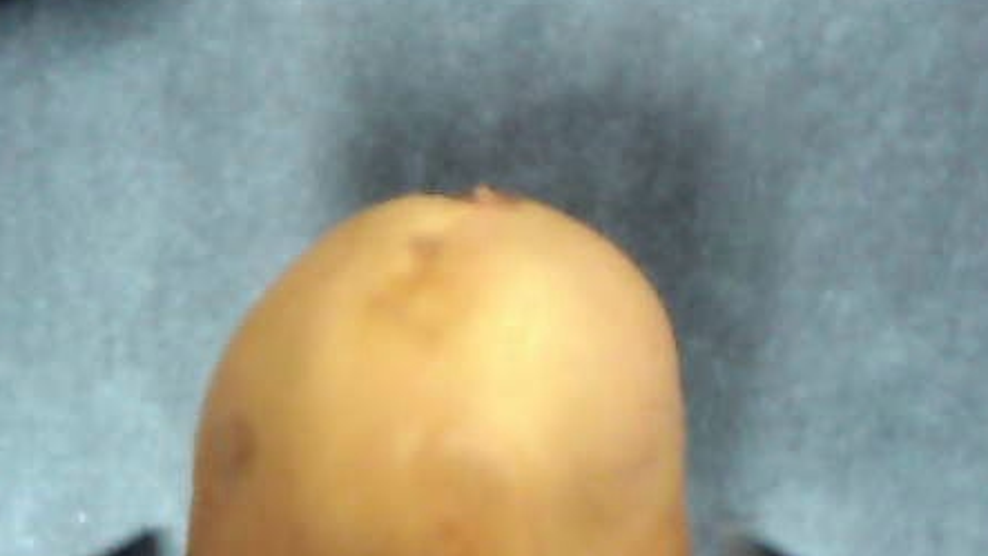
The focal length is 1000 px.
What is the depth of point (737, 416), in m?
0.15
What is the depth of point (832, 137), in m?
0.15
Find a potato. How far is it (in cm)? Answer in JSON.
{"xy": [444, 539], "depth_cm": 9.3}
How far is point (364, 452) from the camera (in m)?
0.10
